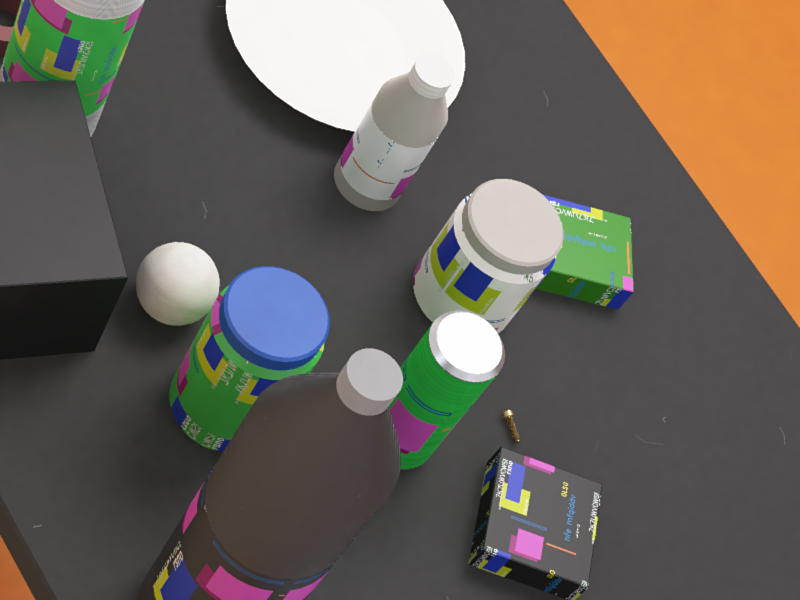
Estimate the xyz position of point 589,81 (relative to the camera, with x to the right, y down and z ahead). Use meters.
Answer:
(0.159, -0.183, 1.545)

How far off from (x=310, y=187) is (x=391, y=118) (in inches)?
4.04

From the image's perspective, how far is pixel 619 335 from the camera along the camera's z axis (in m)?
1.411

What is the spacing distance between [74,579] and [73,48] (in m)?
0.347

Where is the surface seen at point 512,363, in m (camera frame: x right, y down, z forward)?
(0.083, 0.047, 1.359)

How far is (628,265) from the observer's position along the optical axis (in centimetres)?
141.4

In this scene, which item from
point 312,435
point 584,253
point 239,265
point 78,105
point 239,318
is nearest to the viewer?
point 312,435

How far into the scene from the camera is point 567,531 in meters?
1.266

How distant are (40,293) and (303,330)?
16.5 centimetres

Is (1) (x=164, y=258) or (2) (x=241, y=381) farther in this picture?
(1) (x=164, y=258)

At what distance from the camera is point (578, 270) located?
1.393 m

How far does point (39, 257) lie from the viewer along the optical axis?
114.4 cm

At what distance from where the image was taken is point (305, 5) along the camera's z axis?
146.7 centimetres

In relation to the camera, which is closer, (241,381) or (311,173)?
(241,381)

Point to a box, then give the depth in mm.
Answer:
(592, 256), 1405 mm

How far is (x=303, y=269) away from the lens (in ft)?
4.378

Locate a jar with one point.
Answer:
(247,351)

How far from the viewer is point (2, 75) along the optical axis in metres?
1.279

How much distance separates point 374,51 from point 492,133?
0.115 metres
